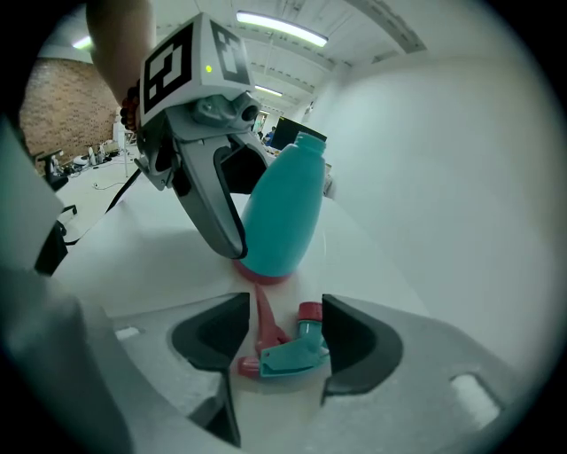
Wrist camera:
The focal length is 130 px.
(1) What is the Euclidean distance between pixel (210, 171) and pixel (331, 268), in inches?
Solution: About 8.0 in.
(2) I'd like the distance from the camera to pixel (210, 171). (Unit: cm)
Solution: It's about 7.8 cm away.
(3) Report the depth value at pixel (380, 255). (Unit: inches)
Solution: Estimated at 12.2 in.
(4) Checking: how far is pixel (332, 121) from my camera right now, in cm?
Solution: Approximately 177.9 cm.
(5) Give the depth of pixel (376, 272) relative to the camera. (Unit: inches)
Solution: Looks like 9.4 in.
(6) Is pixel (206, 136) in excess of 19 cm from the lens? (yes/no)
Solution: No.
